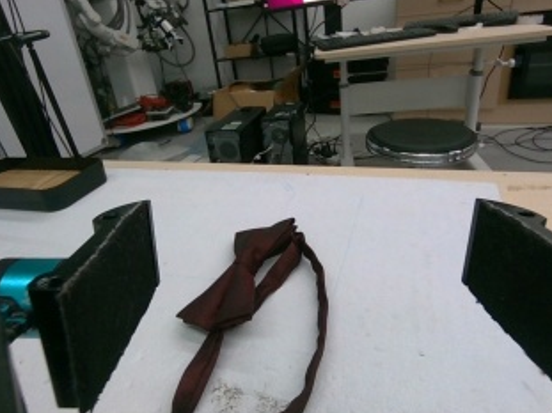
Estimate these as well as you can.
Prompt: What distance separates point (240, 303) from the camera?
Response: 246 mm

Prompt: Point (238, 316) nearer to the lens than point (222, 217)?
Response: Yes

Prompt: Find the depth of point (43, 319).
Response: 62 mm

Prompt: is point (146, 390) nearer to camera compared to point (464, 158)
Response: Yes

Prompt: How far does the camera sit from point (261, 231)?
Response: 326 mm

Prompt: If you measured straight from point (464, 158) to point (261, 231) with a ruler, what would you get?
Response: 952 mm

